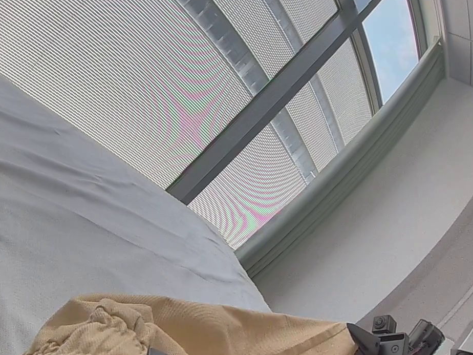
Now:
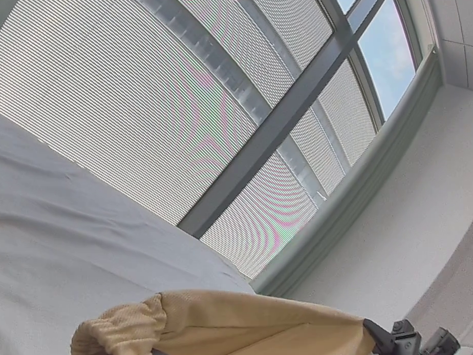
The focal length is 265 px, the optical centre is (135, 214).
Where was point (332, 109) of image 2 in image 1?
[331, 87]
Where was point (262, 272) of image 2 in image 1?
[247, 242]
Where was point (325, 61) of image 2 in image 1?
[327, 38]
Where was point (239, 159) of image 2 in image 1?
[232, 129]
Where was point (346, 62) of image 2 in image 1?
[348, 42]
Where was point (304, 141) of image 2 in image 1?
[299, 115]
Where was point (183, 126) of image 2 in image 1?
[177, 91]
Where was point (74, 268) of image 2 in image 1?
[56, 215]
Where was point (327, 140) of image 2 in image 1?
[323, 117]
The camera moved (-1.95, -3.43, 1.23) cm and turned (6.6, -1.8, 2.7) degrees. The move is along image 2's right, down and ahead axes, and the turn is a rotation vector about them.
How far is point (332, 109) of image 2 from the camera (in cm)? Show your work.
In image 1: (331, 87)
Lens distortion: too large to triangulate
Depth by eye ≈ 139.5 cm
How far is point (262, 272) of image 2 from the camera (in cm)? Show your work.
In image 1: (247, 242)
Lens distortion: too large to triangulate
Depth by eye ≈ 176.1 cm
